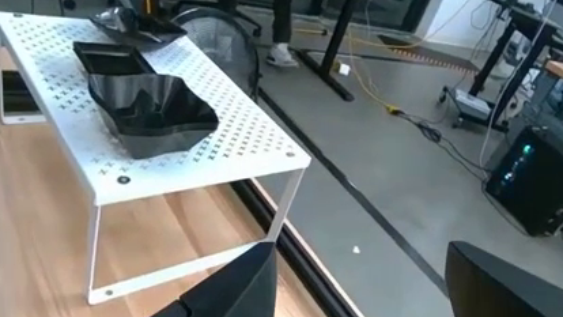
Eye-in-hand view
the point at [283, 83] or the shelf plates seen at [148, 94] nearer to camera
Pretty sure it's the shelf plates seen at [148, 94].
